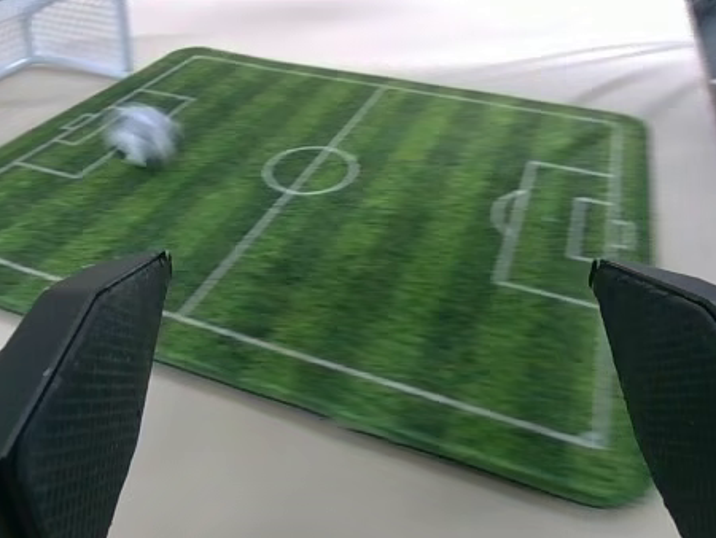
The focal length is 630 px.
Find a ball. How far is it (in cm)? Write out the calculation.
Pixel: (140, 132)
Opposite edges: (112, 123), (175, 150)
Span in the image = sqrt((175 - 112)^2 + (150 - 123)^2) = 69 px
True span ≈ 2.5 cm
Depth = focal length * true span / span in the image = 630 * 2.5 / 69 = 22.8 cm
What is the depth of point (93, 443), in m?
0.07
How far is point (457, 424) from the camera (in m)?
0.14
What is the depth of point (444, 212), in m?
0.21
